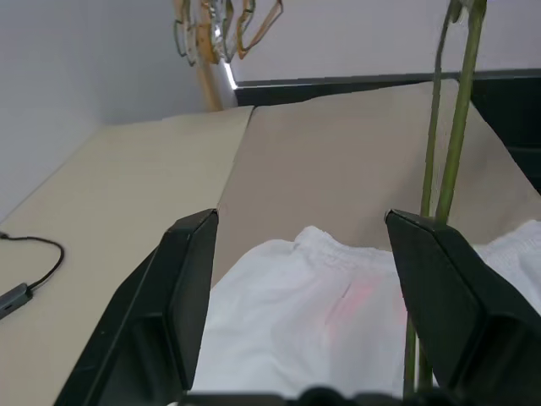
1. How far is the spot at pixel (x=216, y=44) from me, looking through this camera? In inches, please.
about 23.0 inches
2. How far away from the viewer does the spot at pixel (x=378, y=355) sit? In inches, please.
about 10.7 inches
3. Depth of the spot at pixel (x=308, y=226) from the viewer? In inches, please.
about 16.2 inches
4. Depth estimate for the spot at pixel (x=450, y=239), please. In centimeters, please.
about 7.6 centimeters
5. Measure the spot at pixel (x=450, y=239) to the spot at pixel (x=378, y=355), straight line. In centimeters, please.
about 23.1 centimeters
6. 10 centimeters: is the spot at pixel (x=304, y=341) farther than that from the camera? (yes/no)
yes
